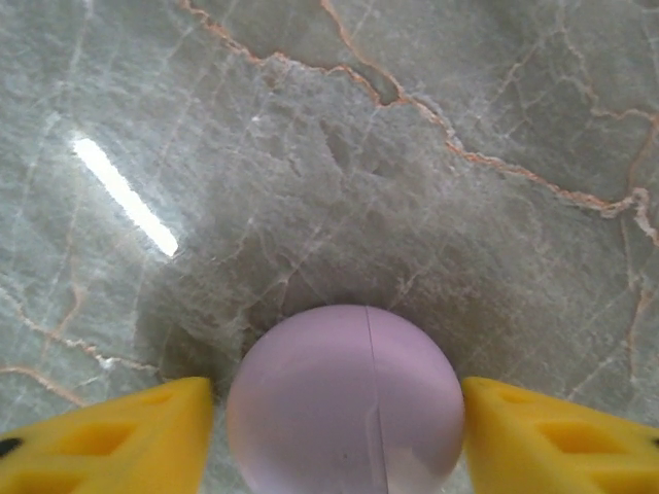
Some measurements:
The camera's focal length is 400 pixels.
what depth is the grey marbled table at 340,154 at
8.1 centimetres or so.
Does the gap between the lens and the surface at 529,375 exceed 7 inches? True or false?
False
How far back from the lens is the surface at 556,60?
Around 7.6 centimetres.
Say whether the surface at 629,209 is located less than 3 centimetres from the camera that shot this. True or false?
False
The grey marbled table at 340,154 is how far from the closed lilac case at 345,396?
About 4.6 centimetres.
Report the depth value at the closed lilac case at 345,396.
Roughly 7.2 centimetres.
